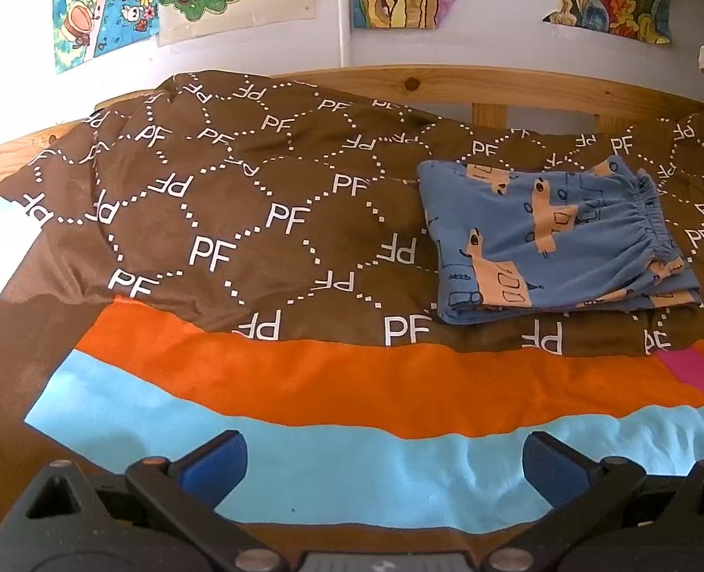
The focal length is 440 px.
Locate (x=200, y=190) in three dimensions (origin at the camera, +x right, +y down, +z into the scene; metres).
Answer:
(-0.123, -0.078, 0.331)

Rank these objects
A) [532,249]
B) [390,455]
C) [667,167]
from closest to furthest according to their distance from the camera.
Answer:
1. [390,455]
2. [532,249]
3. [667,167]

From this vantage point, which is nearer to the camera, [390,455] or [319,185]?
[390,455]

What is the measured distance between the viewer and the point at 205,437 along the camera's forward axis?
205 millimetres

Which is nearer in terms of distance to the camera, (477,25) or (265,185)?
(265,185)

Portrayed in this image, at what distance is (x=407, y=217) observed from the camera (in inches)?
14.74

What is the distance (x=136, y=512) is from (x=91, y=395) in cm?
14.0

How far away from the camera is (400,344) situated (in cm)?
27.9

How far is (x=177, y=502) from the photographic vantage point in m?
0.074

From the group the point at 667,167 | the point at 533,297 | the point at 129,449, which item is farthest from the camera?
the point at 667,167

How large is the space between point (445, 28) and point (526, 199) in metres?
0.379

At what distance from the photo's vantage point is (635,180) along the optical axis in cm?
31.6

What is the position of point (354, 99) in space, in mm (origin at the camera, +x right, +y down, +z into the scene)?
(0, -230, 500)

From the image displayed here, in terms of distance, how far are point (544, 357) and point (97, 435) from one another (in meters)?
0.271

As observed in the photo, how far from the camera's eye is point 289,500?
0.600 feet

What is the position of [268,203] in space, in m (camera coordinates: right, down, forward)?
(-0.069, -0.069, 0.350)

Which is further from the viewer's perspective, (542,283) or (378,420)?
(542,283)

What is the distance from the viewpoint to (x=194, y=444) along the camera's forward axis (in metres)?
0.198

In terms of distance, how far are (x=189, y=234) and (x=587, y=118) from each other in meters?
0.547

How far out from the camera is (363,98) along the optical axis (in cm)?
51.3

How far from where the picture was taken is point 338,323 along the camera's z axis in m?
0.293

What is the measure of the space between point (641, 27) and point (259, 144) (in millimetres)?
631

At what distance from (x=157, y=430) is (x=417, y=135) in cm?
44.6
